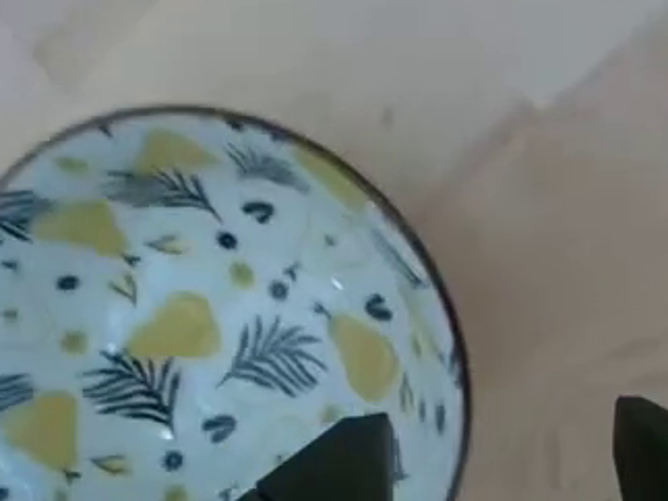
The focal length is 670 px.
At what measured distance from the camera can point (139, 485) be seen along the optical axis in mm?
176

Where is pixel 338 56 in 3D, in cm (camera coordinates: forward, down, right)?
(18.1, -5.0, 0.2)

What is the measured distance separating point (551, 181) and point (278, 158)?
2.86 inches

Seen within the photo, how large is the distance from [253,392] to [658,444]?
125mm

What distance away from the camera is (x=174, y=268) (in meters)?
0.190

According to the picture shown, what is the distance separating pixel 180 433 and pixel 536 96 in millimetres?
129

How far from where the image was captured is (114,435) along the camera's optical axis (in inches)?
7.02

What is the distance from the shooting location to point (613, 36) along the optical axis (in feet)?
0.527

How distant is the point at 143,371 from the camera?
188mm

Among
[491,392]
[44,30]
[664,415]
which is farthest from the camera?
[44,30]

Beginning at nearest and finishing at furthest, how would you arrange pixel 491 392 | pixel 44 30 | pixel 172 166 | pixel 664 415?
pixel 664 415 → pixel 172 166 → pixel 491 392 → pixel 44 30

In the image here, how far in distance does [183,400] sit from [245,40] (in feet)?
0.322

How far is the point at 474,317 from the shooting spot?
17.7 centimetres

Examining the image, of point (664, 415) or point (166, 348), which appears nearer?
point (664, 415)

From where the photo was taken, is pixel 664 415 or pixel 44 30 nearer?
pixel 664 415

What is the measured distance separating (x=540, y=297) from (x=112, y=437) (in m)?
0.117

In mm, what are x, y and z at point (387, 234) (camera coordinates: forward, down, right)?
(129, -3, 11)

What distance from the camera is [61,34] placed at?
0.204m

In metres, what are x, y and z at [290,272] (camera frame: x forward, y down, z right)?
(0.184, 0.006, -0.011)

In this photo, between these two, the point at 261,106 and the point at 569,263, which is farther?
the point at 261,106

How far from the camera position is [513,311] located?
6.85 inches

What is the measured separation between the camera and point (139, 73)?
0.198 metres

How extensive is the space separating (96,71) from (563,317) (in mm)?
146
